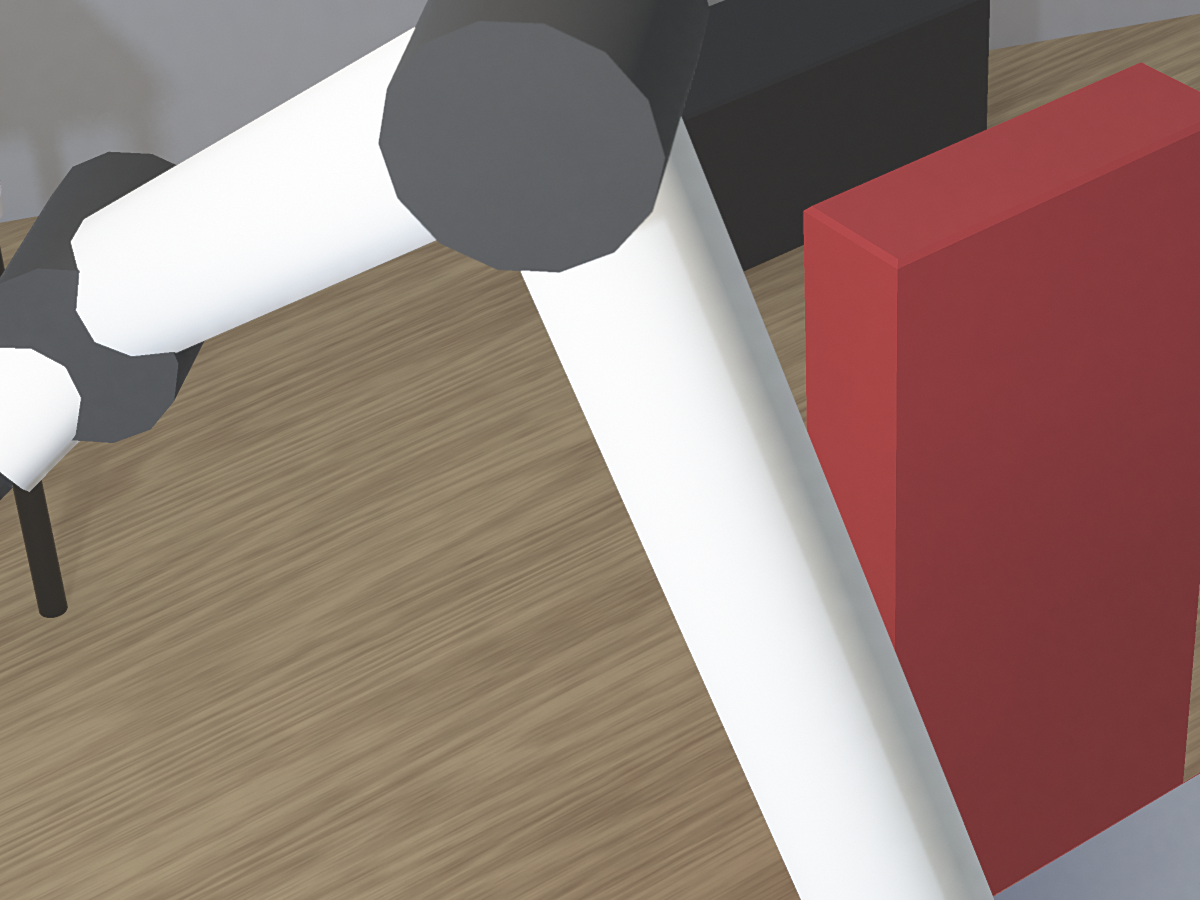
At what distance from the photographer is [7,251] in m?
3.39

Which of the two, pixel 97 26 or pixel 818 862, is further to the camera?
pixel 97 26

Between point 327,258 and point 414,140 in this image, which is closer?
point 414,140

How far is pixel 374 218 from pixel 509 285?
2.46m

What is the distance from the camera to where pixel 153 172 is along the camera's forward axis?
1.04 metres

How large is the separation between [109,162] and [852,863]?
380 mm

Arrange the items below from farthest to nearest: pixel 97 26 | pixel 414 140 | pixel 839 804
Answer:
pixel 97 26 → pixel 839 804 → pixel 414 140

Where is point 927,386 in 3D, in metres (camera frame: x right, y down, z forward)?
(0.218, -0.042, 1.947)

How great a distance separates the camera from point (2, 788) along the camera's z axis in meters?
2.63

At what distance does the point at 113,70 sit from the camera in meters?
3.37

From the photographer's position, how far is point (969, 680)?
2.13m

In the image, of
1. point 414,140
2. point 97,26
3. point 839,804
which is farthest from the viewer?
point 97,26

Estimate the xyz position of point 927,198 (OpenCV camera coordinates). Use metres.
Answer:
(0.217, -0.166, 1.936)

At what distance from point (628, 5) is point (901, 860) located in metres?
0.28

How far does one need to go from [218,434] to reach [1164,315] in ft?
4.19

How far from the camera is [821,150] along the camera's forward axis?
3.25m

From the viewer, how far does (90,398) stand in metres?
1.02

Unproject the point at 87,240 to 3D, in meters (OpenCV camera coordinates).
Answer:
(-0.173, -0.071, 0.986)

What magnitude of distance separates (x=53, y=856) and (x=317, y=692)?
0.979 ft

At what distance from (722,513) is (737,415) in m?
0.03

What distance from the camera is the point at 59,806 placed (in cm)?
260.6

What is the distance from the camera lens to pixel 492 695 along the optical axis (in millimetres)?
2697

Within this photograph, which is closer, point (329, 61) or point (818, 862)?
point (818, 862)
